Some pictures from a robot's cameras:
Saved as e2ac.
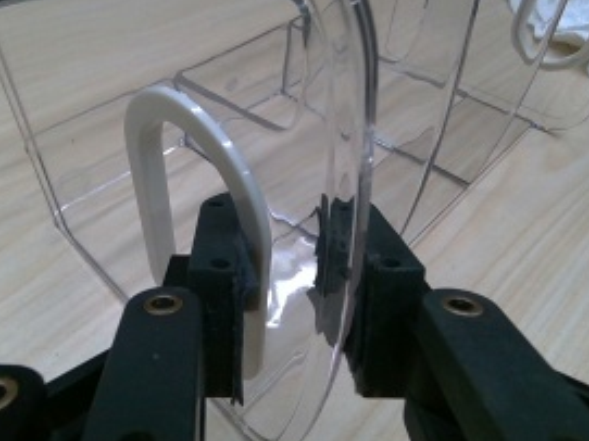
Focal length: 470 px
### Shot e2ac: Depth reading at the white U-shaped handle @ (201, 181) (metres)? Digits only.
0.23

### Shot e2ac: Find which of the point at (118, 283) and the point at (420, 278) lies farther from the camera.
point at (118, 283)

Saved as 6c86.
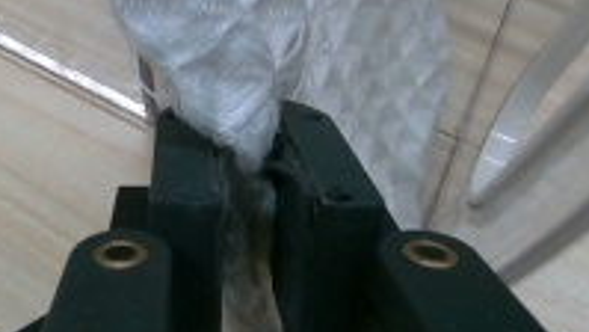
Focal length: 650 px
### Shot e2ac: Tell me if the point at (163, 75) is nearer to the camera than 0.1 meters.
nope

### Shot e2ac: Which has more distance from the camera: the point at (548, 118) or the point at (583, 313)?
point at (548, 118)

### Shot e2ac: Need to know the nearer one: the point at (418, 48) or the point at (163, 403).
point at (163, 403)

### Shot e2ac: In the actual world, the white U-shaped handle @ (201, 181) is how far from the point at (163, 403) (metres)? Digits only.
0.18

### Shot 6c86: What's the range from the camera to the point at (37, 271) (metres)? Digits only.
0.16

